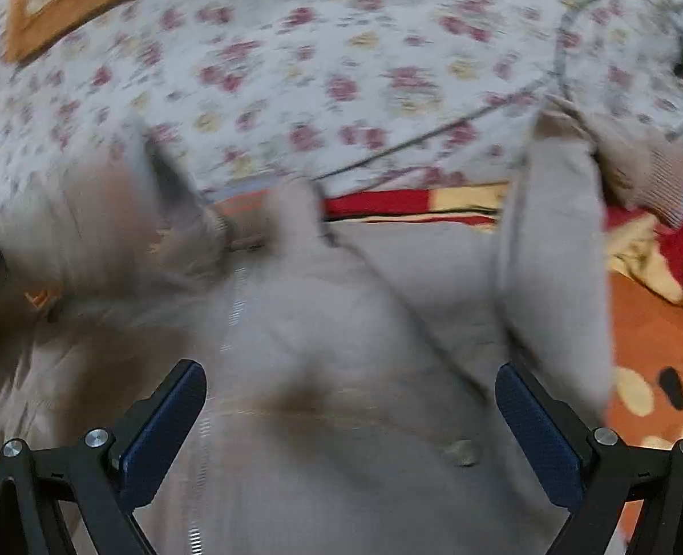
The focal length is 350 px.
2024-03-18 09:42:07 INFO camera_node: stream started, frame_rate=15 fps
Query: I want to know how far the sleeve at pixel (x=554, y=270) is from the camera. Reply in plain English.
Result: Around 16.7cm.
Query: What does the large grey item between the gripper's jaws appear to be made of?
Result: Fabric
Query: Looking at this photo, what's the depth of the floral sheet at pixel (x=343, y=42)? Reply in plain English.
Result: The depth is 28.9cm.
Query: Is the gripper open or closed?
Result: The gripper is open.
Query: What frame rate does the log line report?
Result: The log line reports a frame rate of 15 fps.
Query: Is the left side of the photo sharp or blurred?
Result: Blurred
